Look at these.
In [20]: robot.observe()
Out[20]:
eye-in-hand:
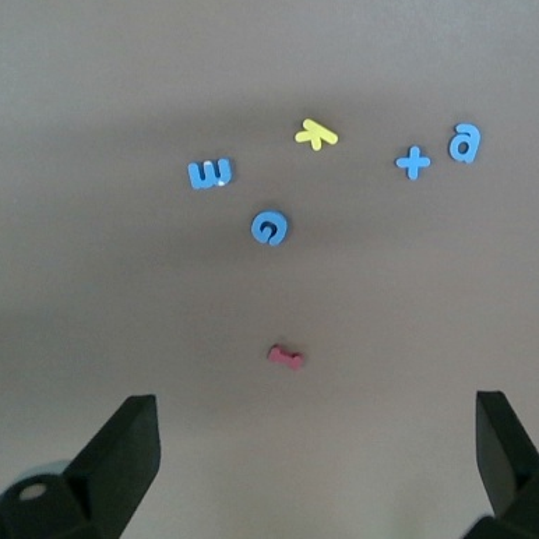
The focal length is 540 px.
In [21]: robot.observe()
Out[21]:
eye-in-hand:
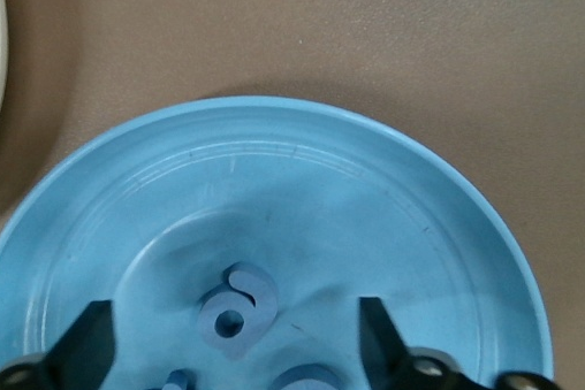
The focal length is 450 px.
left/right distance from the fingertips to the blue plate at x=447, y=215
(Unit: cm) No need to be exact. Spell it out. seven centimetres to the right
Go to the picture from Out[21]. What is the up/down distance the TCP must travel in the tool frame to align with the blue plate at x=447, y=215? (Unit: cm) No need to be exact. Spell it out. four centimetres up
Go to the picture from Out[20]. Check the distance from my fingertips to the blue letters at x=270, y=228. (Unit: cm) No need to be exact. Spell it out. thirty-five centimetres
